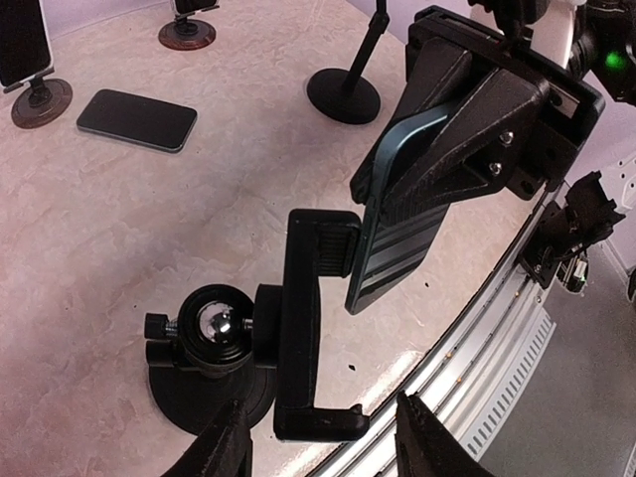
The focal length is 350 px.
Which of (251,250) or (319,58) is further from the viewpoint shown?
(319,58)

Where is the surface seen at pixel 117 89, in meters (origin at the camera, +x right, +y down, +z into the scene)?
(-0.269, -0.200, 0.387)

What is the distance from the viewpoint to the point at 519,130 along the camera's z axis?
125 millimetres

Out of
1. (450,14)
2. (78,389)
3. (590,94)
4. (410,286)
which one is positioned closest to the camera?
(590,94)

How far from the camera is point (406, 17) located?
0.66 m

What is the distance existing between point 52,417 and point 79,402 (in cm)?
3.4

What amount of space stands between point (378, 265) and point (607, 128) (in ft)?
2.10

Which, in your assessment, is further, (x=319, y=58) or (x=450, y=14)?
(x=319, y=58)

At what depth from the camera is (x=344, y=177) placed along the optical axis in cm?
42.3

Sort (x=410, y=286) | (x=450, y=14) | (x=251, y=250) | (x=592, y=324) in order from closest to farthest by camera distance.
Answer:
1. (x=450, y=14)
2. (x=251, y=250)
3. (x=410, y=286)
4. (x=592, y=324)

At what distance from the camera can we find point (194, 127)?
393mm

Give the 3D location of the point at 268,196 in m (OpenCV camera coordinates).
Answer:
(-0.055, -0.047, 0.380)

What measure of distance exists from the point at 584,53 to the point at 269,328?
218 millimetres

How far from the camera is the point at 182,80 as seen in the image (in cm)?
42.4

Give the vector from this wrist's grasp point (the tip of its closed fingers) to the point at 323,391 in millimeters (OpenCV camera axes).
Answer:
(3, 88, 208)

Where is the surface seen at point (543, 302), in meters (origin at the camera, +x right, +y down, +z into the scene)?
(0.324, 0.092, 0.432)

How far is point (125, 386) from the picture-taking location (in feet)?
0.83

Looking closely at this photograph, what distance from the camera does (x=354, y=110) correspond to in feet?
1.54

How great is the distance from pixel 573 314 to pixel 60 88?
0.82 m

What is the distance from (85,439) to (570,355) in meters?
0.60

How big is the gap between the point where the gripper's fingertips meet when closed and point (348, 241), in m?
0.06

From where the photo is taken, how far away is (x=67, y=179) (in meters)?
0.32

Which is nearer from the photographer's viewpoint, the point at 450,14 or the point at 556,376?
the point at 450,14

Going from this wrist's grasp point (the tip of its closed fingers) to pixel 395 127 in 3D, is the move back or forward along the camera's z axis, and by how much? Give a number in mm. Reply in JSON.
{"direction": "forward", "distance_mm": 23}

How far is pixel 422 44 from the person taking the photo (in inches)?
5.65

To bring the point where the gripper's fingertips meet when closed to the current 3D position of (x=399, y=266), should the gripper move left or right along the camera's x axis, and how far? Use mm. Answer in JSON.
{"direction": "right", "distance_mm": 47}

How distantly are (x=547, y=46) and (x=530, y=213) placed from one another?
477 mm
